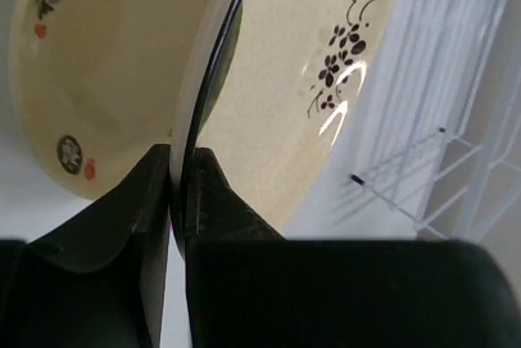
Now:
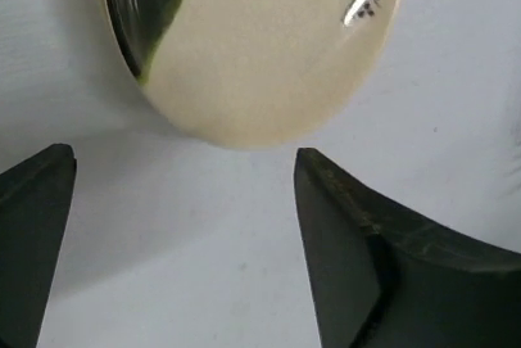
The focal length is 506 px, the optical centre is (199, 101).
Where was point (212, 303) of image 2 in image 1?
hidden
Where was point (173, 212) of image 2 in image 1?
hidden
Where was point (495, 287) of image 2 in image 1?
on the gripper
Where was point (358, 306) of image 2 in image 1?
on the gripper
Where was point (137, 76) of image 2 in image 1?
moved
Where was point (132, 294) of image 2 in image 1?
hidden
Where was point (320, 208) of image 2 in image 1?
on the gripper
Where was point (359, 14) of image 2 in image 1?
moved
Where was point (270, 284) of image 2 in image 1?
hidden
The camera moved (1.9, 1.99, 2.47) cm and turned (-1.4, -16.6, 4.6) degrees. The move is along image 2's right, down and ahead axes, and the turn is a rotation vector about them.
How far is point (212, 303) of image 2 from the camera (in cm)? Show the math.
Same point in image 1: hidden, so can't triangulate
Estimated depth ≈ 27.0 cm
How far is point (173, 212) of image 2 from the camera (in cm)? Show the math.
Same point in image 1: hidden, so can't triangulate
Estimated depth ≈ 23.8 cm
